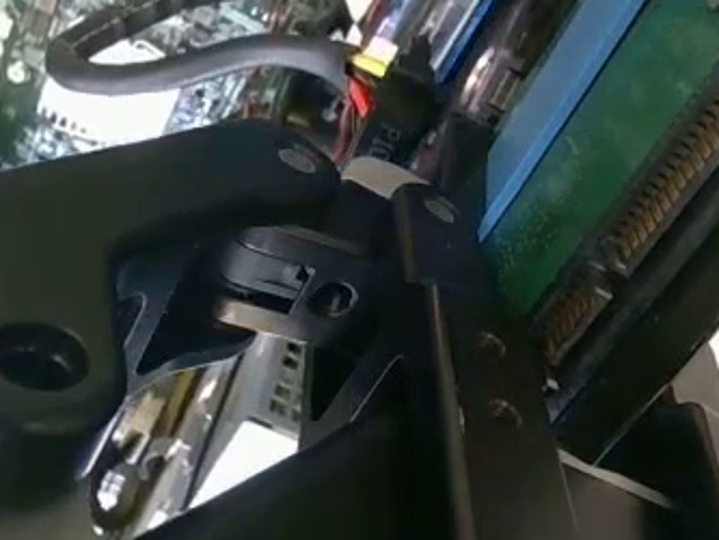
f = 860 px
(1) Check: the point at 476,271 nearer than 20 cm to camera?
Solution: yes
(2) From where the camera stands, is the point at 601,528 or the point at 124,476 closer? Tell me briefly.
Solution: The point at 601,528 is closest.
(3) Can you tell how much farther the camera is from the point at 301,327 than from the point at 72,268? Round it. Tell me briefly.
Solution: 3 cm behind.
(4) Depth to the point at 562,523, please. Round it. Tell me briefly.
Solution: Estimated at 7 cm.
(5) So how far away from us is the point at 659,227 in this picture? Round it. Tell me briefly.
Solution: It's 10 cm away.
